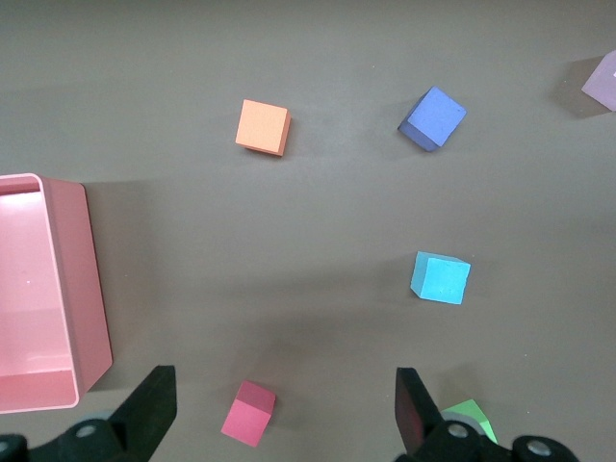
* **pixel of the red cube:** 248,413
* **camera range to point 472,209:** 567 millimetres.
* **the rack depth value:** Rack not found.
